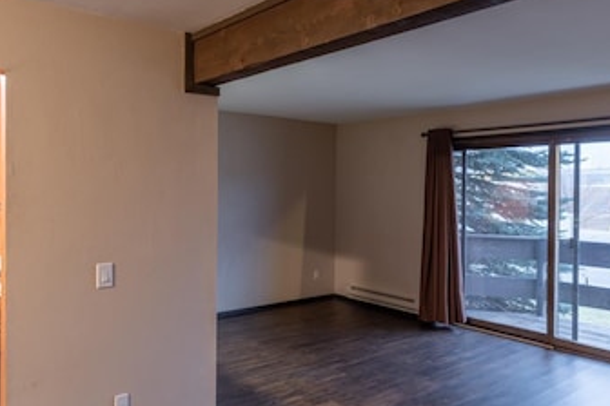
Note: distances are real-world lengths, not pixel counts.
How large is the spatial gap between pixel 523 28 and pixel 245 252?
13.4 feet

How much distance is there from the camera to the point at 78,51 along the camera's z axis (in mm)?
2389

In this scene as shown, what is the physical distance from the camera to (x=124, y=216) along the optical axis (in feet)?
8.46

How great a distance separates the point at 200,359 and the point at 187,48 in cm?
182

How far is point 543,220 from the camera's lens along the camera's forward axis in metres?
4.93

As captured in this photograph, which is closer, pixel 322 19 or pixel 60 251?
pixel 322 19

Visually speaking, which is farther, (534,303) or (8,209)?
(534,303)

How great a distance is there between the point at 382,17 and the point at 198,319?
200 cm

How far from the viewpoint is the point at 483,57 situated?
3.24m

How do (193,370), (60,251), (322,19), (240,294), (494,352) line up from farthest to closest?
(240,294), (494,352), (193,370), (60,251), (322,19)

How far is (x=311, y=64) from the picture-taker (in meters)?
3.41

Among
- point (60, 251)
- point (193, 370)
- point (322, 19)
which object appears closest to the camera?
point (322, 19)

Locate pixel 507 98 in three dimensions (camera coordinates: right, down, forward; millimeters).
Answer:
(1949, -1018, 4839)

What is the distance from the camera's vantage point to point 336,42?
1.98 metres

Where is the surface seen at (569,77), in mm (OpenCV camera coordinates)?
(2013, -972, 3838)

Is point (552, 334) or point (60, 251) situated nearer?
point (60, 251)

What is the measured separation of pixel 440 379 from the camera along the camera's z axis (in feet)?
13.2

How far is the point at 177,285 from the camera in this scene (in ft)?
9.23

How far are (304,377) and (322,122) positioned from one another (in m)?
3.57

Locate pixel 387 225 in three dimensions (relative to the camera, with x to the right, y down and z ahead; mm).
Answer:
(1013, 274, 6222)

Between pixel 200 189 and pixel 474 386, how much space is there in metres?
2.62

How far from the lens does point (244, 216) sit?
5.91 meters

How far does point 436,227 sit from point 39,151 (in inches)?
164
